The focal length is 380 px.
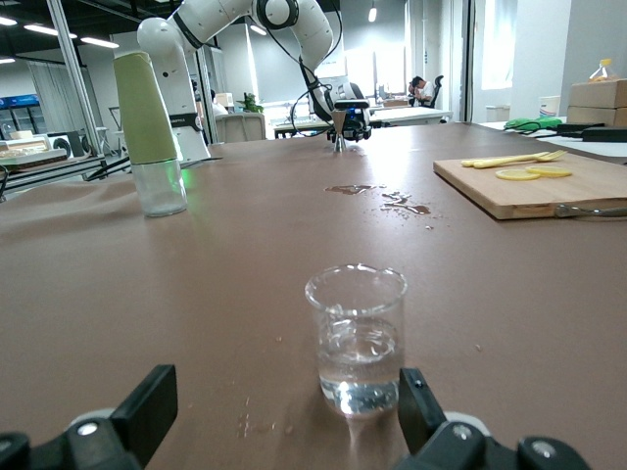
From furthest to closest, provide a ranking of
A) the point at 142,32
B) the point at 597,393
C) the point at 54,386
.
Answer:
1. the point at 142,32
2. the point at 54,386
3. the point at 597,393

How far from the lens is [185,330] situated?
10.57 inches

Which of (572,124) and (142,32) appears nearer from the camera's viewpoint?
(142,32)

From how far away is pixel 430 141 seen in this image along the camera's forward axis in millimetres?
1137

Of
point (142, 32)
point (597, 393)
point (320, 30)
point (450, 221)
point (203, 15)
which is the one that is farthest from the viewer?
point (320, 30)

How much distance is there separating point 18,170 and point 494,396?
200.9 centimetres

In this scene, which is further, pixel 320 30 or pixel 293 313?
pixel 320 30

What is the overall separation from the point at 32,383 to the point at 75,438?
0.563 feet

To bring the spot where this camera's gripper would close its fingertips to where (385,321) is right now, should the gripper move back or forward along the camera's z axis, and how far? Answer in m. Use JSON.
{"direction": "forward", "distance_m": 0.034}

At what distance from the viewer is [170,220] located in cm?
55.9

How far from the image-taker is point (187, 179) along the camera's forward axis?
902 millimetres

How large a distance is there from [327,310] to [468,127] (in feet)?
4.720

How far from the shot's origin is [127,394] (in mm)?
211

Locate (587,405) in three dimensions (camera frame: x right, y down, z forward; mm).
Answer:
(125, 78, 173)

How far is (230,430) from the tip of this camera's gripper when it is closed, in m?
0.047

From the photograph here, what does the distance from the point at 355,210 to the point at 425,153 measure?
502mm

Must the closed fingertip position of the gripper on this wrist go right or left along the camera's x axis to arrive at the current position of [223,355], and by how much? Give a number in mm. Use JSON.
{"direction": "left", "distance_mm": 47}

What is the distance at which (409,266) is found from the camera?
0.333m

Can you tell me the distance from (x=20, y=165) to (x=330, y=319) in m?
1.989

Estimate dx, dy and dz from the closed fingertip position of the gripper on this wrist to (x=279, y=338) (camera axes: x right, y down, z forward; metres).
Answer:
(-0.013, 0.007, 0.085)

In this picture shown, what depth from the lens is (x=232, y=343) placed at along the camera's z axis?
0.815 ft

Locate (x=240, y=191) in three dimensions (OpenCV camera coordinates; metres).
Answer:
(-0.140, -0.084, 0.706)

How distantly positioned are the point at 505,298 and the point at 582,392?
0.093m

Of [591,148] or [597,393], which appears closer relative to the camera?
[597,393]

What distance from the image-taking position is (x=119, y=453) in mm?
88

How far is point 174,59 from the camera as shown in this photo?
1029 mm

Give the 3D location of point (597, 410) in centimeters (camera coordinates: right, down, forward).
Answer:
(12.8, 7.9, 17.1)
